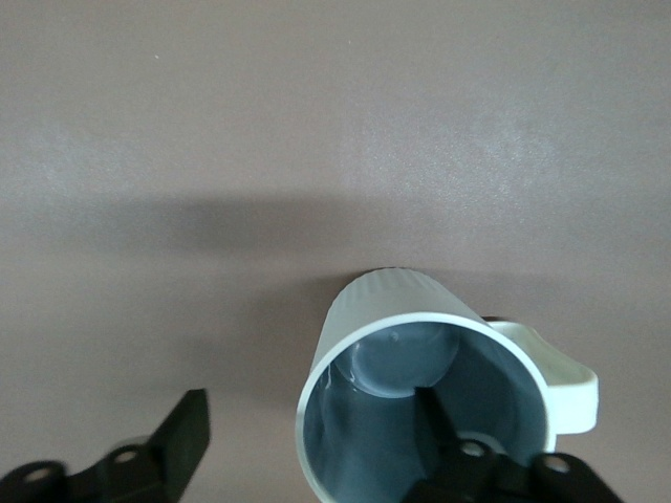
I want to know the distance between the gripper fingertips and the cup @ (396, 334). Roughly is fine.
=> 7 centimetres
